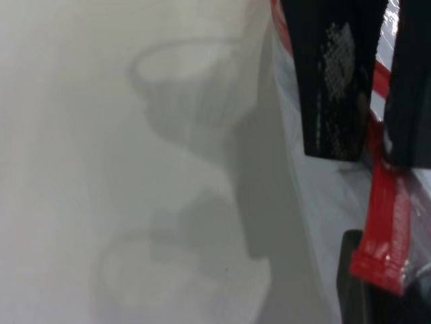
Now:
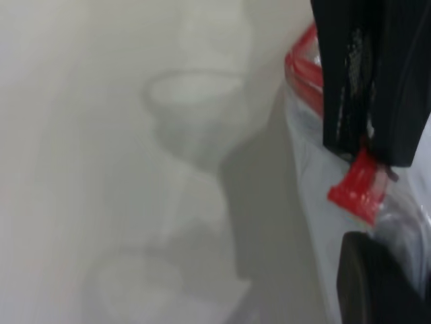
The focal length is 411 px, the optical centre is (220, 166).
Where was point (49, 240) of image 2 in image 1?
[36, 225]
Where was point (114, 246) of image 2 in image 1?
[105, 224]
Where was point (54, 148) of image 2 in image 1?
[30, 126]
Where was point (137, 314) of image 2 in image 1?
[136, 293]
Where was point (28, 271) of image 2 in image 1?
[18, 260]
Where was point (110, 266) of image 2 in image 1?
[102, 246]
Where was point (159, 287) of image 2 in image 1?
[156, 262]
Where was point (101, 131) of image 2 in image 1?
[78, 103]
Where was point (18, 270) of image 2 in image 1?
[7, 260]
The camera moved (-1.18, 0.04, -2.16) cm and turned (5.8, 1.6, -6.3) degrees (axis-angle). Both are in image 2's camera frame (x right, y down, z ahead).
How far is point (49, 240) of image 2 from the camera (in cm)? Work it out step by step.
Match in image 1: (36, 225)
Lens distortion: small
Corrected for the turn = (36, 225) rotated by (-5.8, -1.6, 6.3) degrees = (11, 247)
Disparity in x = 11 - 49 = -38 px
Pixels from centre = 11 - 220 = -209 px
Depth = (focal length * move right - pixels from centre * move ahead) / disparity = (411 * (-1.18) - (-209) * (-2.16)) / (-38) = (-484.98 - 451.44) / (-38) = -936.42 / (-38) = 24.6 cm
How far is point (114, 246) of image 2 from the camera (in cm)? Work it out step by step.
Match in image 1: (105, 224)
Lens distortion: small
Corrected for the turn = (105, 224) rotated by (-5.8, -1.6, 6.3) degrees = (82, 254)
Disparity in x = 82 - 114 = -32 px
Pixels from centre = 82 - 220 = -138 px
Depth = (focal length * move right - pixels from centre * move ahead) / disparity = (411 * (-1.18) - (-138) * (-2.16)) / (-32) = (-484.98 - 298.08) / (-32) = -783.06 / (-32) = 24.5 cm
